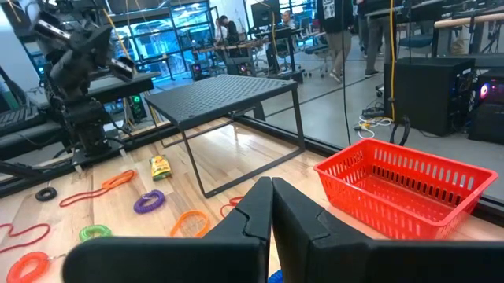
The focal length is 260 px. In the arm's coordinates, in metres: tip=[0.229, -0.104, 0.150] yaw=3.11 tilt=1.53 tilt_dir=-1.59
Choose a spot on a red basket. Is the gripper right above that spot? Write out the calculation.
Red basket: at (406, 189)
Where the gripper would land: below the picture
Gap right in the picture ≈ 0.170 m
Gap up in the picture ≈ 0.195 m
Picture right, in the arm's axes = (cos(yaw), sin(yaw)) = (cos(3.11), sin(3.11)) = (-1.000, 0.032)
Picture up, in the arm's axes = (-sin(yaw), cos(yaw)) = (-0.032, -1.000)
Move = gap right × picture right + gap up × picture up = 0.170 × (-1.000, 0.032) + 0.195 × (-0.032, -1.000) = (-0.176, -0.190) m
New position = tip + move = (0.229, -0.104) + (-0.176, -0.190) = (0.053, -0.294) m
Length of the move = √((-0.176)² + (-0.190)²) = 0.259 m
Lined up (within 0.02 m)? 0.259 ≥ 0.02, so no
